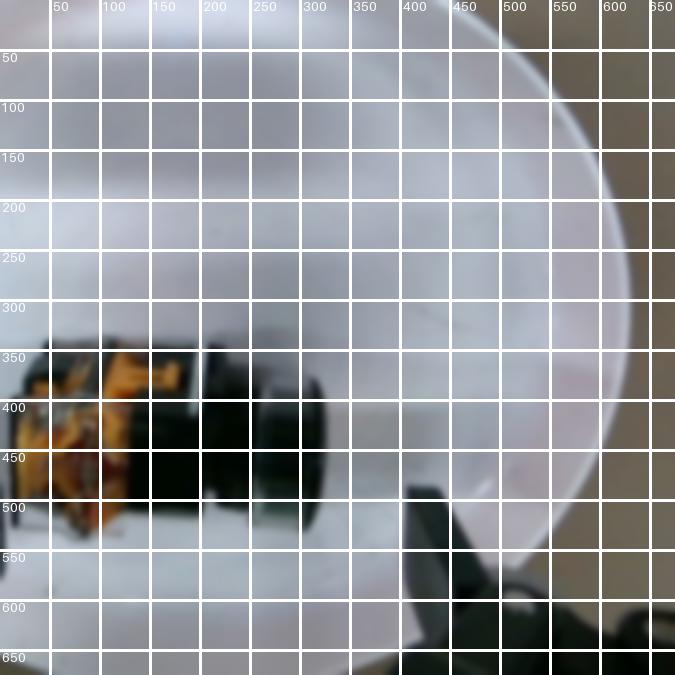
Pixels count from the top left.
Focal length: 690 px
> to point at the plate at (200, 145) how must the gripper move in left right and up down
left 0.1 cm and up 8.4 cm
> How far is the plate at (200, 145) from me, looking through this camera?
15.1 cm
